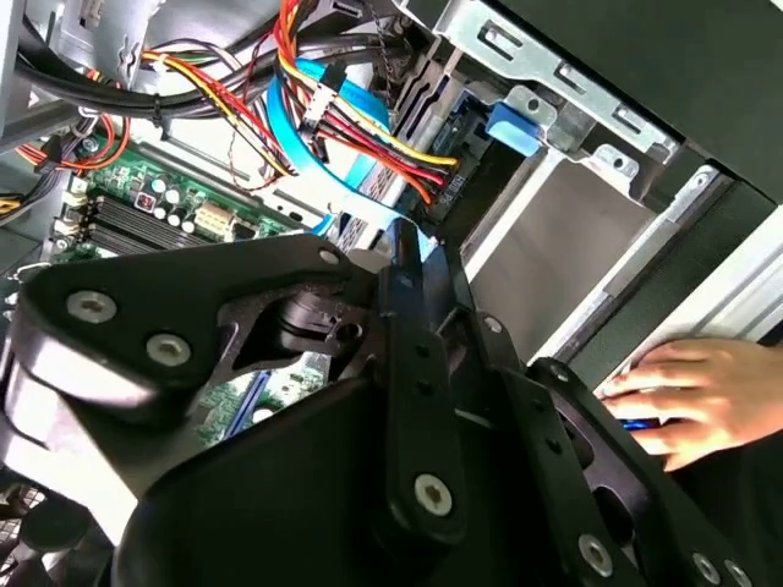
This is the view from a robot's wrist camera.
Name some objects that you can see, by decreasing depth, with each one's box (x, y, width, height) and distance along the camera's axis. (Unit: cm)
green motherboard: [50, 147, 247, 301]; 29.3 cm
black cable bundle: [16, 17, 391, 102]; 18.6 cm
multicolored power cable: [273, 0, 185, 203]; 14.8 cm

